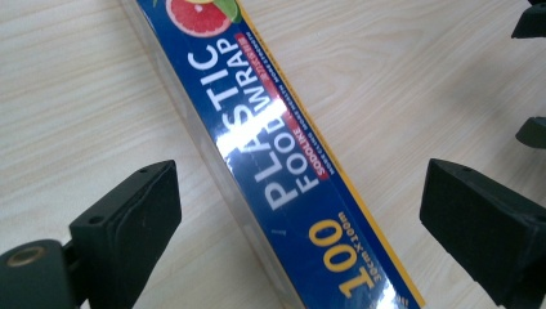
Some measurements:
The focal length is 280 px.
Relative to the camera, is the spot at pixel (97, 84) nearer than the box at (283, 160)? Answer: Nope.
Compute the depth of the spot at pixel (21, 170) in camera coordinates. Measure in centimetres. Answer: 14.3 cm.
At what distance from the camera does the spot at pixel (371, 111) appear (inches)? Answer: 8.7 in.
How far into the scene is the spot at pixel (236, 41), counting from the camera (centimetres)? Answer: 13.9 cm.
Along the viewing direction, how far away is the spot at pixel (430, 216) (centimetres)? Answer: 8.9 cm.
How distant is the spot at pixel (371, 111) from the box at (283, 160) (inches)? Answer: 4.8 in.
